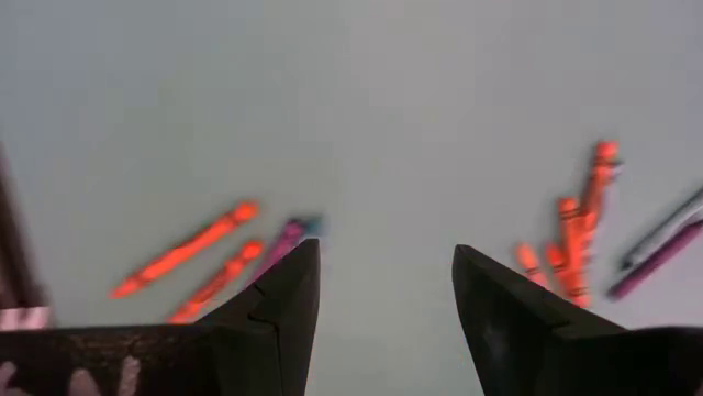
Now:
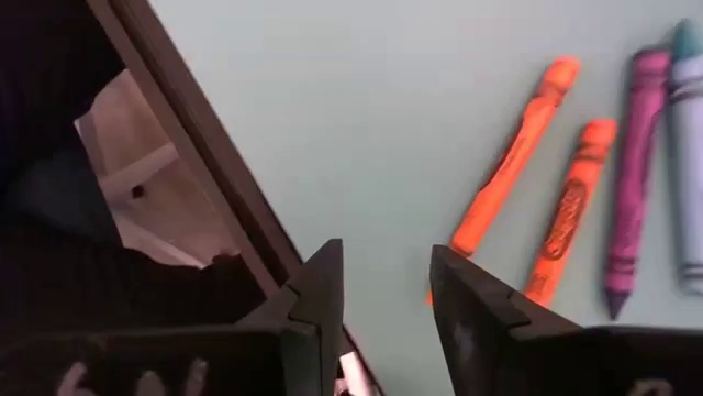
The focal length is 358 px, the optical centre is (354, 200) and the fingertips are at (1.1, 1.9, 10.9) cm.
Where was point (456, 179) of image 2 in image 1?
[156, 238]
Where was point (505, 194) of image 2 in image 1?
[183, 259]
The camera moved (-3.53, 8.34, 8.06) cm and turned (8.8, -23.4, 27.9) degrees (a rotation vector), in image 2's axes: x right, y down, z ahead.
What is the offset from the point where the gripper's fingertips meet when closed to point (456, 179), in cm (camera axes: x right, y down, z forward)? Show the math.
Same point in image 1: (156, 238)
Lens distortion: small
Corrected for the turn = (156, 238) rotated by (-8.8, 23.4, -27.9) degrees = (359, 336)
Parallax in y = 336 - 179 = 157 px
Pixels from centre = 336 - 200 = 136 px
Depth = (focal length * move down - pixels from centre * move ahead) / parallax = (358 * 8.34 - 136 * 8.06) / 157 = (2985.72 - 1096.16) / 157 = 1889.56 / 157 = 12.0 cm
Right of the camera = (x - centre x) * depth / focal length = (456 - 354) * 12.0 / 358 = 3.4 cm
Down from the camera = (y - centre y) * depth / focal length = (179 - 200) * 12.0 / 358 = -0.7 cm
From the fingertips = (right, down, depth) - fingertips = (3.4, -0.7, 12.0) - (1.1, 1.9, 10.9) = (2.3, -2.6, 1.1) cm
Between the fingers? no
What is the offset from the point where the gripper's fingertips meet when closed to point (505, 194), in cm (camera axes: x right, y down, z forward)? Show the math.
Same point in image 1: (183, 259)
Lens distortion: small
Corrected for the turn = (183, 259) rotated by (-8.8, 23.4, -27.9) degrees = (389, 346)
Parallax in y = 346 - 194 = 152 px
Pixels from centre = 346 - 200 = 146 px
Depth = (focal length * move down - pixels from centre * move ahead) / parallax = (358 * 8.34 - 146 * 8.06) / 152 = (2985.72 - 1176.76) / 152 = 1808.96 / 152 = 11.9 cm
Right of the camera = (x - centre x) * depth / focal length = (505 - 354) * 11.9 / 358 = 5.0 cm
Down from the camera = (y - centre y) * depth / focal length = (194 - 200) * 11.9 / 358 = -0.2 cm
From the fingertips = (right, down, depth) - fingertips = (5.0, -0.2, 11.9) - (1.1, 1.9, 10.9) = (3.9, -2.1, 1.0) cm
Between the fingers? no
